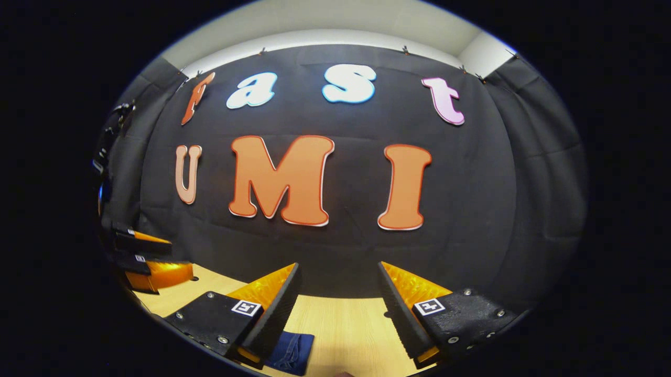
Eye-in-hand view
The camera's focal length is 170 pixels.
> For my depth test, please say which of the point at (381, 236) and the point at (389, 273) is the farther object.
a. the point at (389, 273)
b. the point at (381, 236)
b
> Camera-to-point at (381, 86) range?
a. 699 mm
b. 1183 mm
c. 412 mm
c
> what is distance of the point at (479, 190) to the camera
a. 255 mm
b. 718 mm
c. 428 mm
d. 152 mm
c
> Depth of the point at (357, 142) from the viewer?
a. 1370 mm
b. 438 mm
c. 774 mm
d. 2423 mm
b
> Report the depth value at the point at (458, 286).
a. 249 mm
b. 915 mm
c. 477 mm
c
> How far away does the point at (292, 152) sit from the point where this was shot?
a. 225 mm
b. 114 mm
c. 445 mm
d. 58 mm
c
